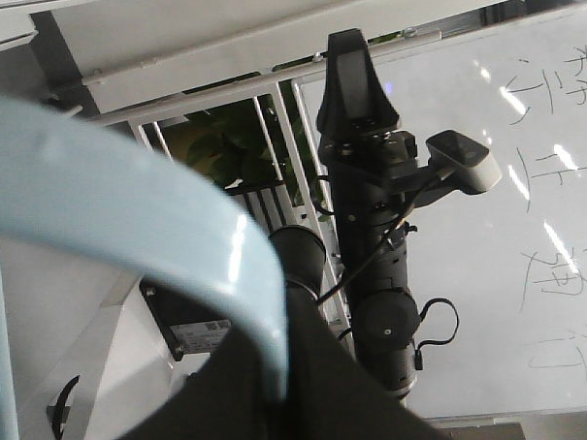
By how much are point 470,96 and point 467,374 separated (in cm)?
83.0

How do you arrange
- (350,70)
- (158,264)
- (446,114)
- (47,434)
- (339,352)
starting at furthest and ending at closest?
(446,114)
(47,434)
(350,70)
(339,352)
(158,264)

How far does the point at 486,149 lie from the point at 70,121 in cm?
35.4

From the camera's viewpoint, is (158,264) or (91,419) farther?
(91,419)

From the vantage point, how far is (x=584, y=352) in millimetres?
1347

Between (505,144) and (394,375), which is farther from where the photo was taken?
(505,144)

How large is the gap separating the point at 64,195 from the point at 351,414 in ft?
0.161

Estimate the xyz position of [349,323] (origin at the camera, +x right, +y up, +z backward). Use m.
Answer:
(0.054, -0.098, -0.459)

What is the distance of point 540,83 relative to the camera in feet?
3.491

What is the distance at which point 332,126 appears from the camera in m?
0.353

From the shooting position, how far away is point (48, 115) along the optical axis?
6.4cm

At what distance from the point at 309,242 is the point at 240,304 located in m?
0.374

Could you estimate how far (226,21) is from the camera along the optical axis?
1.138 meters

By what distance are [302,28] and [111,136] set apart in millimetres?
1114

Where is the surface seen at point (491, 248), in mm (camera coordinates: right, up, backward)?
(511, -73, -1249)

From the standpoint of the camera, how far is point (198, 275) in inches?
2.62

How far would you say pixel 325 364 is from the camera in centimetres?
8.2

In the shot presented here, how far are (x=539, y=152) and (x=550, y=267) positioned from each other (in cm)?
31.5

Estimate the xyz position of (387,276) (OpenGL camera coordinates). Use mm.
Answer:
(77, -46, -393)

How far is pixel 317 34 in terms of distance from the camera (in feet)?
3.585

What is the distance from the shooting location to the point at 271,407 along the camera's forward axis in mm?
91

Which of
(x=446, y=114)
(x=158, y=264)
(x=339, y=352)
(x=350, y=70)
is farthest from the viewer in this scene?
(x=446, y=114)
